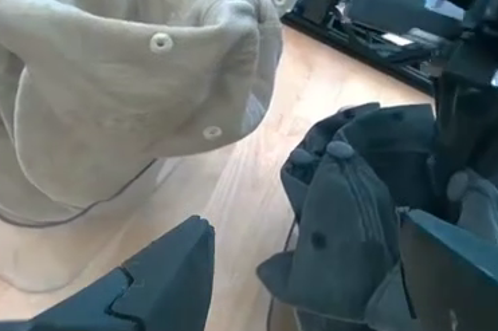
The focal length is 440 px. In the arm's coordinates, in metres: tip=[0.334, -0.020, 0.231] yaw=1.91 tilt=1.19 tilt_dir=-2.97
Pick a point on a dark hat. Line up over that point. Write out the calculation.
Dark hat: at (359, 223)
Where the gripper would land: below the picture
Offset right in the picture ≈ 0.080 m
Offset up in the picture ≈ 0.079 m
Picture right, in the arm's axes = (cos(yaw), sin(yaw)) = (cos(1.91), sin(1.91)) = (-0.333, 0.943)
Picture up, in the arm's axes = (-sin(yaw), cos(yaw)) = (-0.943, -0.333)
Move = offset right × picture right + offset up × picture up = 0.080 × (-0.333, 0.943) + 0.079 × (-0.943, -0.333) = (-0.101, 0.049) m
Goal = tip + move = (0.334, -0.020) + (-0.101, 0.049) = (0.233, 0.029) m
Length of the move = √((-0.101)² + 0.049²) = 0.112 m
Lined up before the move (within 0.02 m)? 0.112 ≥ 0.02, so no
